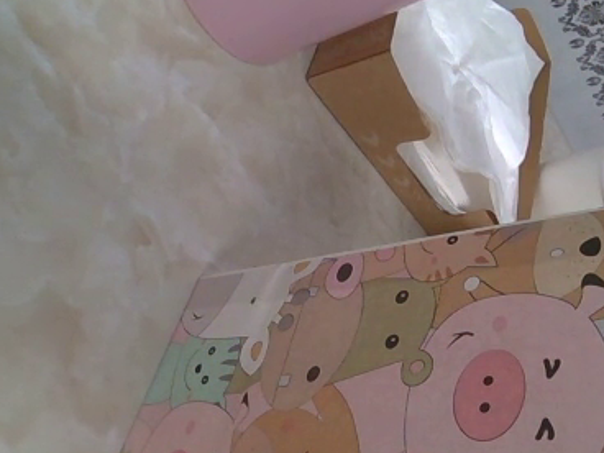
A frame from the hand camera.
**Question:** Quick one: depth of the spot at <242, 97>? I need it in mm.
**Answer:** Somewhere near 349 mm.

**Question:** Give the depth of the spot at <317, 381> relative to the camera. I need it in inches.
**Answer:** The spot at <317, 381> sits about 8.6 in away.

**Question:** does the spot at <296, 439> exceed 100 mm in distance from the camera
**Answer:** yes

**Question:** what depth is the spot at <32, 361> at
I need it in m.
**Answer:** Maybe 0.236 m.

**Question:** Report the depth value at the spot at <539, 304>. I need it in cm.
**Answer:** That's 18.3 cm.

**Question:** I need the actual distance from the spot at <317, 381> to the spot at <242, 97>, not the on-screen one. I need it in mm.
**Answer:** About 183 mm, straight-line.

